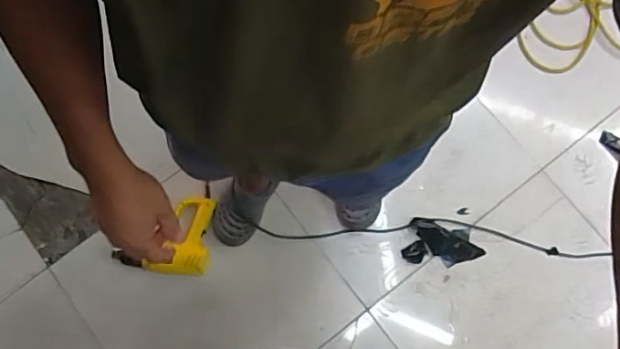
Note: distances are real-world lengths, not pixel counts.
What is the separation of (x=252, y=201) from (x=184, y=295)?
0.312 meters

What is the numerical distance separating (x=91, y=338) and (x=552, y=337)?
117.6 cm

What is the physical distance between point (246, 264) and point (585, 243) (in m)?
0.891

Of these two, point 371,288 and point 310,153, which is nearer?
point 310,153

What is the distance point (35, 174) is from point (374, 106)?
1.310 meters

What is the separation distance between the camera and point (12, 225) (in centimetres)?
137.5

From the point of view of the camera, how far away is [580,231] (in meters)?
1.399

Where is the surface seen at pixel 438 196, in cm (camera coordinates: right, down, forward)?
(34.0, 6.0, 139.7)

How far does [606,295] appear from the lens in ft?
4.407

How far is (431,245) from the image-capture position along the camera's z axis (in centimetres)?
137.7

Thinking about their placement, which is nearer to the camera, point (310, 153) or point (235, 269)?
point (310, 153)

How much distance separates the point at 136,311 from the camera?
52.25 inches

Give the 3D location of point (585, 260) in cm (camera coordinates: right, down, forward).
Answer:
(70.8, 22.3, 137.4)

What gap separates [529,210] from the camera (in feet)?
4.643

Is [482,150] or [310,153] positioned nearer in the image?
[310,153]

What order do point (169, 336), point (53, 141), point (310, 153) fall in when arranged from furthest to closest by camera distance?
point (53, 141)
point (169, 336)
point (310, 153)

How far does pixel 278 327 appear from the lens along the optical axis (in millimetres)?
1355

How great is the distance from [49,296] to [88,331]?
137mm

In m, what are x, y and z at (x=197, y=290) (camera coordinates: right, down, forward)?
(-0.302, 0.311, 1.378)

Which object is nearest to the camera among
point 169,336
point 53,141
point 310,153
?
point 310,153

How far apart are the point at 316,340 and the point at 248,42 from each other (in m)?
1.118

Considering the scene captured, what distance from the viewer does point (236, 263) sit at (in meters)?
1.413

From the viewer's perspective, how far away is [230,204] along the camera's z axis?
1342mm
